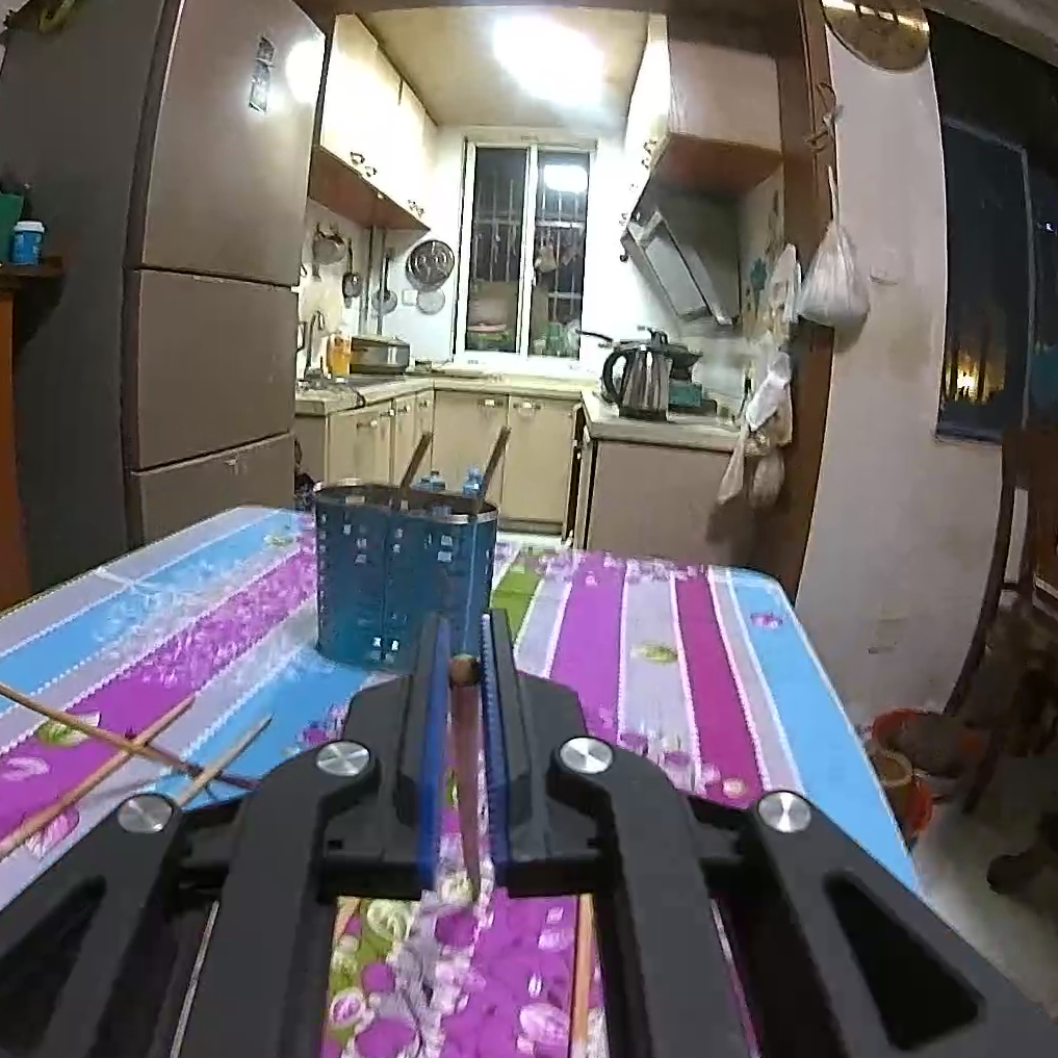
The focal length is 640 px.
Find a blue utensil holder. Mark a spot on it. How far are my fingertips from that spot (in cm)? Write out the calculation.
Where the fingertips would meet: pixel (470, 656), depth ≈ 12.9 cm
Blue utensil holder: pixel (401, 555), depth ≈ 47.8 cm
Forward = object depth - fingertip depth = 47.8 - 12.9 = 34.9 cm
Right of the fingertips ≈ -5.0 cm
Down from the fingertips ≈ 2.0 cm
Straight-line distance = sqrt(forward^2 + right^2 + down^2) = sqrt(34.9^2 + (-5.0)^2 + 2.0^2) = 35.3 cm
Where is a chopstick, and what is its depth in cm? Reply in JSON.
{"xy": [43, 818], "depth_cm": 27.8}
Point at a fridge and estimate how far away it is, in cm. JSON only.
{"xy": [152, 113], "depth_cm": 87.7}
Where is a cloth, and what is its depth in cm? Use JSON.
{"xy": [696, 667], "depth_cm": 53.4}
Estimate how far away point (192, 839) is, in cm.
6.4
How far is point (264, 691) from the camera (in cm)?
46.2
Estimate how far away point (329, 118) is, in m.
1.963
